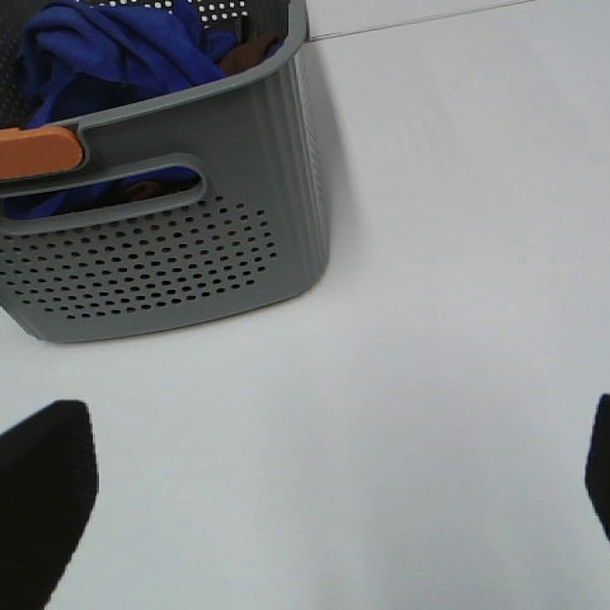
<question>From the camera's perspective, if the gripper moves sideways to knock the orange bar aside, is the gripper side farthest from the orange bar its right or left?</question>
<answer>right</answer>
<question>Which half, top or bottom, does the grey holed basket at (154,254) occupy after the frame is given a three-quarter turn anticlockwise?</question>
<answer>top</answer>
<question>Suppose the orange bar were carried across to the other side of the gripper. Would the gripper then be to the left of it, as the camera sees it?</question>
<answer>yes</answer>
